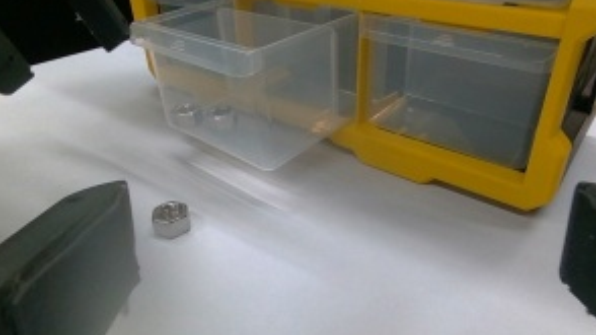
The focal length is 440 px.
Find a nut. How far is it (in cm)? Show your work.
Pixel: (171, 220)
Endpoints: (153, 220), (189, 220)
Size in the image = 189 - 153 = 36 px
Real size ~ 2.1 cm
Depth = focal length * real size / size in the image = 440 * 2.1 / 36 = 25.7 cm
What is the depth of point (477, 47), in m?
0.239
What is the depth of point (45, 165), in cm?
33.3
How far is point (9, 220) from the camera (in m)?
0.276
